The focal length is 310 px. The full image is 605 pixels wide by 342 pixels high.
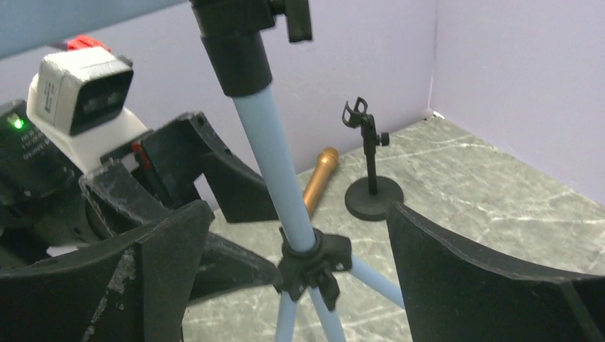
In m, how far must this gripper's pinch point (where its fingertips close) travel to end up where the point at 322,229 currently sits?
0.45

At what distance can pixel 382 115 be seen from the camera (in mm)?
792

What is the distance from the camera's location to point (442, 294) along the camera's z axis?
0.285ft

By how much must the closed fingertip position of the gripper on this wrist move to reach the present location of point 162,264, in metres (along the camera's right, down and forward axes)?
(-0.043, 0.013, -0.047)

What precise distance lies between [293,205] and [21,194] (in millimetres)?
187

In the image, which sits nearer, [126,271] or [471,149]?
[126,271]

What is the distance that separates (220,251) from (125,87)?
0.12 m

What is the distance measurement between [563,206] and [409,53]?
0.44 metres

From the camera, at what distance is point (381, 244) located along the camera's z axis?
0.54 metres

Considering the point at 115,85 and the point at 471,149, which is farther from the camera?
the point at 471,149

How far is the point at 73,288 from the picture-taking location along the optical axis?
0.211 ft

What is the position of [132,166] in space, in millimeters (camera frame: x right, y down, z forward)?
(-116, -2, 203)

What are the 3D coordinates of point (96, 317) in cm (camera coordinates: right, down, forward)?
(-5.0, 3.5, 7.2)

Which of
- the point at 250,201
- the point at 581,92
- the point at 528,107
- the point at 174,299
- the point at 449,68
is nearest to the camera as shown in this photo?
the point at 174,299

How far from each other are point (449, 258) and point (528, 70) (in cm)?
62.5

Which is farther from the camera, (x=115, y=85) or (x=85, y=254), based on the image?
(x=115, y=85)

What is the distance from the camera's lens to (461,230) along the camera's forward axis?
1.728 feet

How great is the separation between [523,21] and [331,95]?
372mm

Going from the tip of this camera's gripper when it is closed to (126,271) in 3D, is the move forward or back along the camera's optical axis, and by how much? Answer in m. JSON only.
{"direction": "back", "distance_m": 0.066}

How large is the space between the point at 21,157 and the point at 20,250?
8.9 centimetres

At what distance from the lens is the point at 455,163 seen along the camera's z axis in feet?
2.15

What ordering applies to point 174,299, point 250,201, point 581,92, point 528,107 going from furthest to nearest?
point 528,107, point 581,92, point 250,201, point 174,299

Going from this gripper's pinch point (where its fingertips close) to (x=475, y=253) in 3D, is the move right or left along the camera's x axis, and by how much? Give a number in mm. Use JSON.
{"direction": "right", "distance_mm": 51}

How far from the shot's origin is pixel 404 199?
608 millimetres

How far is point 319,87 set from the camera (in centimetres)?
67.9

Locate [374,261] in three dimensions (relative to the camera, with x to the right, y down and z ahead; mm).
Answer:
(110, 154, 515)

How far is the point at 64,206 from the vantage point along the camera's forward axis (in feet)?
0.73
